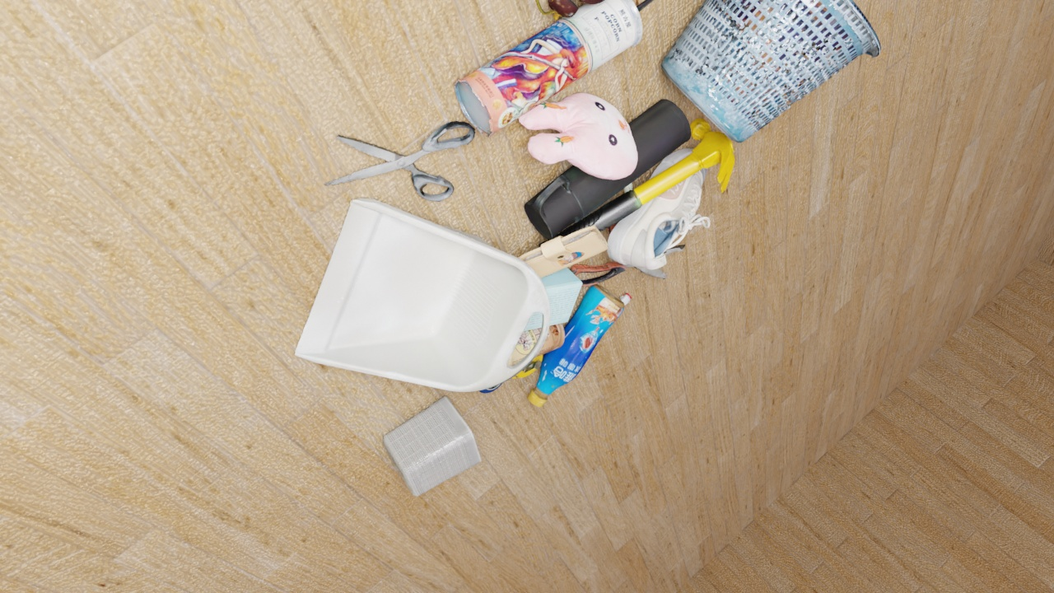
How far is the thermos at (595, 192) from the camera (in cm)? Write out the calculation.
Edge pixels: (534, 225), (684, 113)
Physical span parallel to the image plane ≈ 24.9 cm
Apparent span = √((684 - 534)² + (225 - 113)²) = 187 px
Focal length ≈ 760 px
Depth = focal length × physical span / apparent span = 760 × 24.9 / 187 = 101.2 cm
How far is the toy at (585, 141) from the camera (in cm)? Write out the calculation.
Edge pixels: (518, 121), (637, 153)
Physical span parallel to the image plane ≈ 15.0 cm
Apparent span = √((637 - 518)² + (153 - 121)²) = 123 px
Depth = focal length × physical span / apparent span = 760 × 15.0 / 123 = 92.7 cm
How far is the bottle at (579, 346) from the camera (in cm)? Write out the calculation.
Edge pixels: (607, 294), (532, 404)
Physical span parallel to the image plane ≈ 21.4 cm
Apparent span = √((607 - 532)² + (404 - 294)²) = 133 px
Depth = focal length × physical span / apparent span = 760 × 21.4 / 133 = 122.3 cm
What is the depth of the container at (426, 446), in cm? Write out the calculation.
Edge pixels: (397, 467), (468, 426)
Physical span parallel to the image plane ≈ 12.3 cm
Apparent span = √((468 - 397)² + (467 - 426)²) = 82 px
Depth = focal length × physical span / apparent span = 760 × 12.3 / 82 = 114.0 cm
